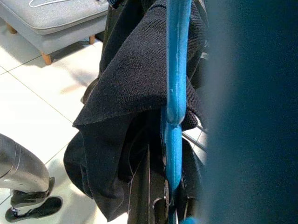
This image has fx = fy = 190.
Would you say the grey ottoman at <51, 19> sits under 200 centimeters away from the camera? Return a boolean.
true

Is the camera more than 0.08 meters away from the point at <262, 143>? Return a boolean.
false

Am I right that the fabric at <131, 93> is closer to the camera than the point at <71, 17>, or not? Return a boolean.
true

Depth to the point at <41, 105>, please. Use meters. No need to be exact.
0.92 meters

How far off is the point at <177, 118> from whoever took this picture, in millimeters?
65 millimeters

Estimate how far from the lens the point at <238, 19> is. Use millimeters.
43 millimeters

